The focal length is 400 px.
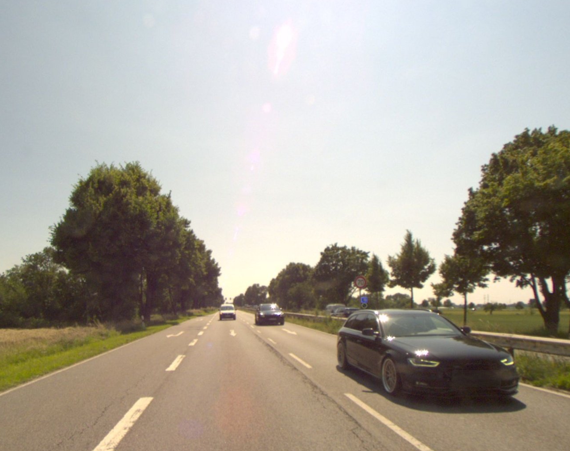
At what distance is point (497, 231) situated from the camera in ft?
85.4

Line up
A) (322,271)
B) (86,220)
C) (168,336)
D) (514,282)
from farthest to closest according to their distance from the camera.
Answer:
1. (322,271)
2. (514,282)
3. (86,220)
4. (168,336)

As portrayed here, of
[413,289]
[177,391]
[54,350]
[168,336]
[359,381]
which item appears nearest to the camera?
[177,391]

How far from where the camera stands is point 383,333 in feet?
24.8

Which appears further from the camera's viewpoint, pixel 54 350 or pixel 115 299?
pixel 115 299

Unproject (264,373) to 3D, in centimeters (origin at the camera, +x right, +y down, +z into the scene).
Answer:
(-50, 359, 941)

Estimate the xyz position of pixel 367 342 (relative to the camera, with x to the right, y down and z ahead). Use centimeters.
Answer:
(151, 218, 754)

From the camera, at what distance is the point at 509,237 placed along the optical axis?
2616cm

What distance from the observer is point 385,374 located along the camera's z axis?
678 cm

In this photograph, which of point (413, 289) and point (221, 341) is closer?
point (221, 341)

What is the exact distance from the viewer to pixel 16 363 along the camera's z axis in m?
10.7

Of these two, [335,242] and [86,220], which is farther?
[335,242]

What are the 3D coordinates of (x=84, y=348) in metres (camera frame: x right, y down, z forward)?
(-8.55, 5.07, 15.41)

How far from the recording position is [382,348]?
717 centimetres

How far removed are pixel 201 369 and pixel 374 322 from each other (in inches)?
187

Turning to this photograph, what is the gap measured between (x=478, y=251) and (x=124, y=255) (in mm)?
25843

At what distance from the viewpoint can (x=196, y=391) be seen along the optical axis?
727 centimetres

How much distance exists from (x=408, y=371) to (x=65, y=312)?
175 feet

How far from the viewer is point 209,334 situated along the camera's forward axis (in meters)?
21.9

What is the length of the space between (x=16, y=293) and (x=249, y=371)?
183 feet

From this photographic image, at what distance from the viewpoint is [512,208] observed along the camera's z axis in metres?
26.6

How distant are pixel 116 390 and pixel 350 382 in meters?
4.87

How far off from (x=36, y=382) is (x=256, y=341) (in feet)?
36.1
